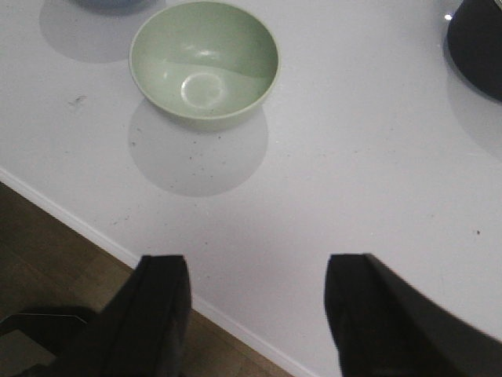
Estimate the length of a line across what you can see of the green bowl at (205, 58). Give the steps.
Real span ≈ 12.8 cm
Edge pixels: (129, 61), (278, 61)
Span in pixels = 278 − 129 = 149 px
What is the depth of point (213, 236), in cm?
33.9
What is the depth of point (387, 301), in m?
0.090
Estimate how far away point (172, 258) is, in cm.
10.8
